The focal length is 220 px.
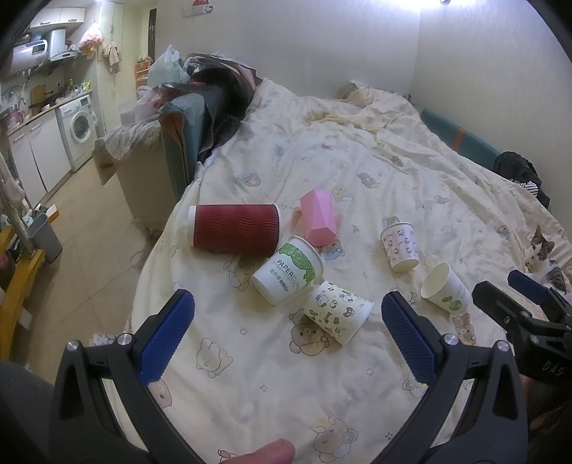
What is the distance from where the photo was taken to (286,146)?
0.645 meters

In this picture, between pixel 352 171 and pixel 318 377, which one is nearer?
pixel 318 377

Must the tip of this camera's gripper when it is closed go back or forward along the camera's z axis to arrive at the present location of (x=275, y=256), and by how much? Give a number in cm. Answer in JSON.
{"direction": "forward", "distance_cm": 16.0}

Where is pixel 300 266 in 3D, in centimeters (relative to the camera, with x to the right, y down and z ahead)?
(1.7, 4.8, 28.3)

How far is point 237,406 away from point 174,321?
0.163 m

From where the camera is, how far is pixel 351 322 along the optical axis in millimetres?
227

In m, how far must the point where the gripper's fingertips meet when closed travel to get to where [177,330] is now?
0.069

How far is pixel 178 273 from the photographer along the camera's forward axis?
0.259 m

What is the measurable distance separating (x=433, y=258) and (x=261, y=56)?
1.588 metres

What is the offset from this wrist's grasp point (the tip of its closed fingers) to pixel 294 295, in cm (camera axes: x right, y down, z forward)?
(1.0, 5.9, 17.3)

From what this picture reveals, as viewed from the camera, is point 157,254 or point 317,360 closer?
point 317,360

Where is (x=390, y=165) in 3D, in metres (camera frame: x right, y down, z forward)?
(0.365, -0.228, 0.697)

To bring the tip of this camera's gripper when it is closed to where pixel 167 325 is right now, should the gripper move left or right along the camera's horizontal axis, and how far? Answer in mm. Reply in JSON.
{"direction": "left", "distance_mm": 52}

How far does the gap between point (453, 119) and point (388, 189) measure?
3.927 feet

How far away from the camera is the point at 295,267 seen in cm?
28.0

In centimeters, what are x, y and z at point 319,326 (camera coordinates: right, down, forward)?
(4.3, 12.9, 27.0)

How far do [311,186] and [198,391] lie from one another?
47.1 centimetres

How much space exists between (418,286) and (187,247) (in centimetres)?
38.9

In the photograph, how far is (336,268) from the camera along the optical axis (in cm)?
35.2

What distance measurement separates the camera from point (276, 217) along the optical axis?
0.312m

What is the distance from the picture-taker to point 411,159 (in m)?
0.727

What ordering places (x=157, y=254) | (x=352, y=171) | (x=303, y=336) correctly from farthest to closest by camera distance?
(x=352, y=171) → (x=157, y=254) → (x=303, y=336)

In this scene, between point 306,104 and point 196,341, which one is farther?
point 306,104

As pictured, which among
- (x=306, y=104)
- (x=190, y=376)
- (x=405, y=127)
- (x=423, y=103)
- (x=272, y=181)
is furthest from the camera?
(x=423, y=103)

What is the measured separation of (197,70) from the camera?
2.831 feet

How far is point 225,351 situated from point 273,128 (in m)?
0.731

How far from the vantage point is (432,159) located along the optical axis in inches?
29.05
